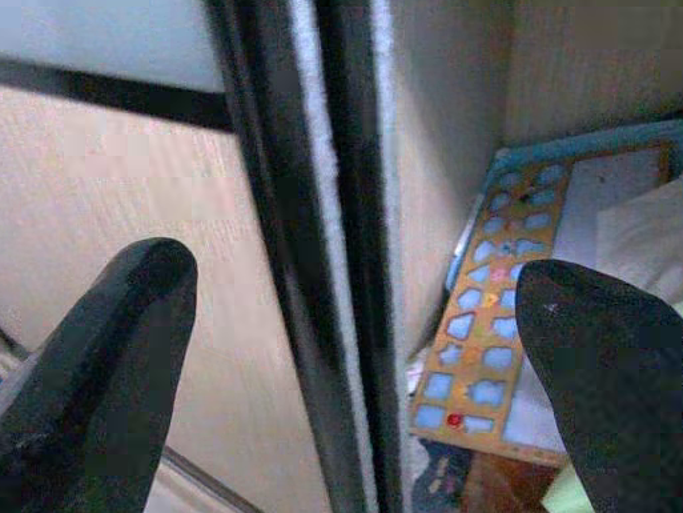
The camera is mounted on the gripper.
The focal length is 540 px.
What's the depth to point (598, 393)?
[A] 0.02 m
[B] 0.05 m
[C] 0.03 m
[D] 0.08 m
D
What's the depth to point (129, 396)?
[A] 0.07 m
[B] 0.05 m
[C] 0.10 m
A
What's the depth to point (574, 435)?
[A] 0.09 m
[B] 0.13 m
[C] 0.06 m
A
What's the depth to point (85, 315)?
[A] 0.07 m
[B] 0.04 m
A
